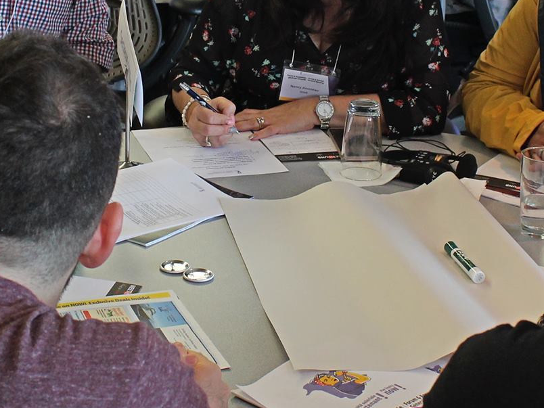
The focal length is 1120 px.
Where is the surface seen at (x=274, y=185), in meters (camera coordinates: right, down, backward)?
(0.00, -0.04, -2.21)

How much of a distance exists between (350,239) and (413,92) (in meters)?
0.76

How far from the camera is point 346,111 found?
8.17 feet

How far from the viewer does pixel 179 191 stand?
2114 mm

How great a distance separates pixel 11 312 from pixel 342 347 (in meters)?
0.69

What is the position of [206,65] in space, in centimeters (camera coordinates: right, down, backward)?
(-16, -34, -274)

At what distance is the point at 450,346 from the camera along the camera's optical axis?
1603 mm

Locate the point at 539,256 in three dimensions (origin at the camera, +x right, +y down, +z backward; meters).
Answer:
(0.45, 0.09, -1.93)

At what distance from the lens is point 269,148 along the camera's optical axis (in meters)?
2.39

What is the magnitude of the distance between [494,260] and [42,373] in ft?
3.57

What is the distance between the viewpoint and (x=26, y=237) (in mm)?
1068

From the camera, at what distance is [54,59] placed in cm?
113

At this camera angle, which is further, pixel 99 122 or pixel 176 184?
pixel 176 184

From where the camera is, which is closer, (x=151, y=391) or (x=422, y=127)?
(x=151, y=391)

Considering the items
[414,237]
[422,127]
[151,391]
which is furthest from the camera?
[422,127]

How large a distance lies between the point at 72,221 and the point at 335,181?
1088mm

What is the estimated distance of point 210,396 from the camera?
133 centimetres

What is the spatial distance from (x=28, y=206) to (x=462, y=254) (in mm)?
970

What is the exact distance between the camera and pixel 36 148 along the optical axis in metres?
1.07

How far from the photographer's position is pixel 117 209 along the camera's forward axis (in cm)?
118

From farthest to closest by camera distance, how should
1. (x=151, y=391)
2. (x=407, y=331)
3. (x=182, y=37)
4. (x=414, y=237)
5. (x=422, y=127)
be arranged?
(x=182, y=37) > (x=422, y=127) > (x=414, y=237) > (x=407, y=331) > (x=151, y=391)

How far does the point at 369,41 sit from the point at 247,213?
0.78 meters

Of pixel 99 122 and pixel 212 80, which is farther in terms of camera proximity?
pixel 212 80
